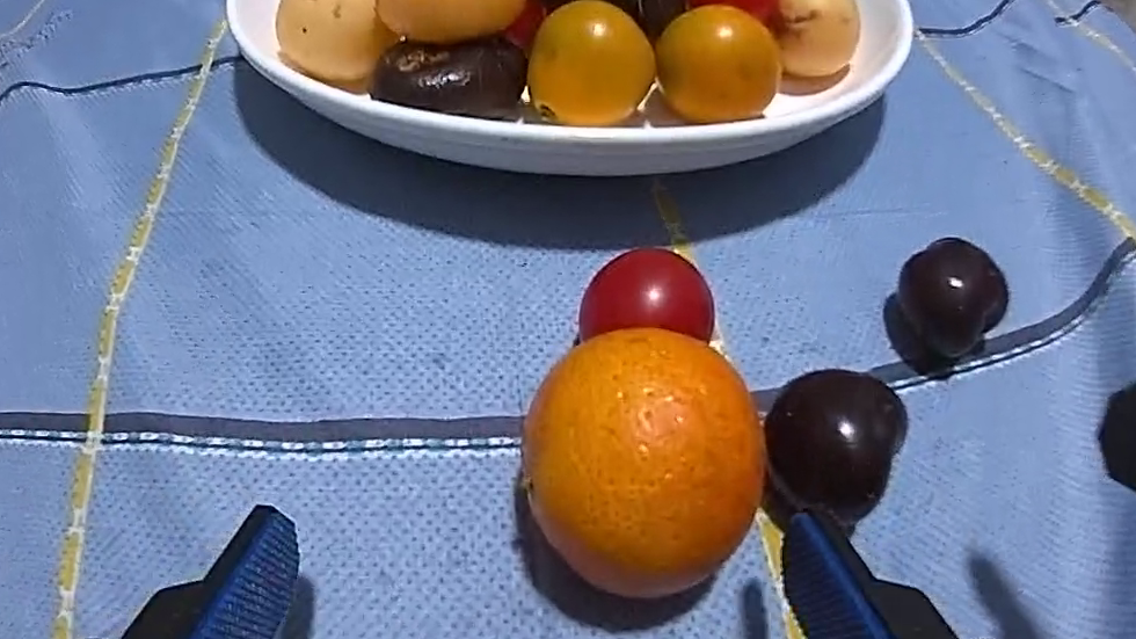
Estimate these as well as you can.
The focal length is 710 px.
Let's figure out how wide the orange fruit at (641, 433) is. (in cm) Close to 4.0 centimeters.
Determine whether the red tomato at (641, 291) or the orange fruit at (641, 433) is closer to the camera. the orange fruit
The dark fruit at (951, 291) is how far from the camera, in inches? 6.1 inches, roughly.
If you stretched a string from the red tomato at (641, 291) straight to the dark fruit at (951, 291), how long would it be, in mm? They're about 81 millimeters apart.
